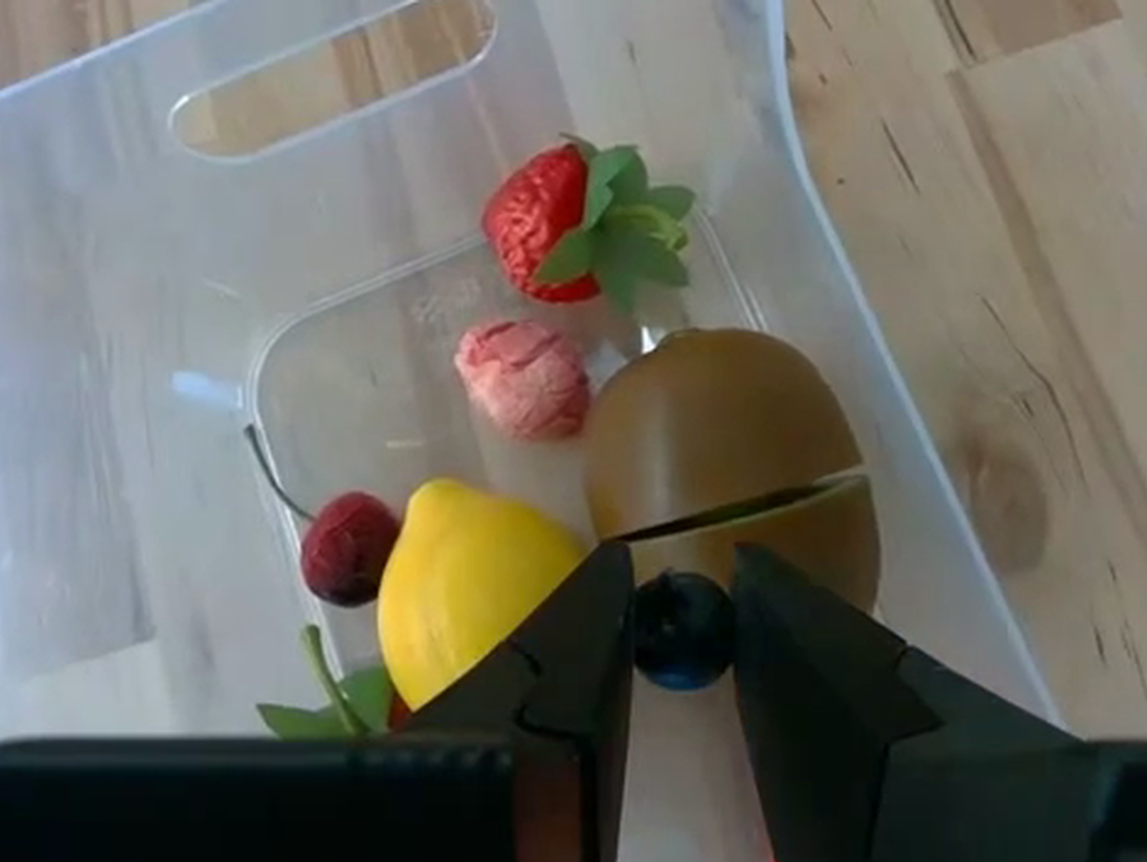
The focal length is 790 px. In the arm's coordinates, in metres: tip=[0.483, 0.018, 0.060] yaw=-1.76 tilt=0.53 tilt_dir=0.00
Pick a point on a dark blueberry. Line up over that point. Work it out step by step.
Dark blueberry: at (684, 619)
Spot straight below the gripper: (696, 585)
Gap right in the image ≈ -0.001 m
Gap up in the image ≈ -0.003 m
Image right, in the arm's axes = (cos(yaw), sin(yaw)) = (cos(-1.76), sin(-1.76)) = (-0.188, -0.982)
Image up, in the arm's axes = (-sin(yaw), cos(yaw)) = (0.982, -0.188)
Move = gap right · image right + gap up · image up = -0.001 · (-0.188, -0.982) + (-0.003) · (0.982, -0.188) = (-0.003, 0.002) m
Target = tip + move = (0.483, 0.018) + (-0.003, 0.002) = (0.480, 0.020) m
Distance to move = √((-0.003)² + 0.002²) = 0.004 m
Already lined up (within 0.02 m)? 0.004 < 0.02, so yes
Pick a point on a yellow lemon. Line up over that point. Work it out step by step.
Yellow lemon: at (484, 557)
Spot straight below the gripper: (696, 585)
Gap right in the image ≈ -0.038 m
Gap up in the image ≈ 0.005 m
Image right, in the arm's axes = (cos(yaw), sin(yaw)) = (cos(-1.76), sin(-1.76)) = (-0.188, -0.982)
Image up, in the arm's axes = (-sin(yaw), cos(yaw)) = (0.982, -0.188)
Move = gap right · image right + gap up · image up = -0.038 · (-0.188, -0.982) + 0.005 · (0.982, -0.188) = (0.012, 0.036) m
Target = tip + move = (0.483, 0.018) + (0.012, 0.036) = (0.495, 0.054) m
Distance to move = √(0.012² + 0.036²) = 0.038 m
Already lined up (within 0.02 m)? 0.038 ≥ 0.02, so no
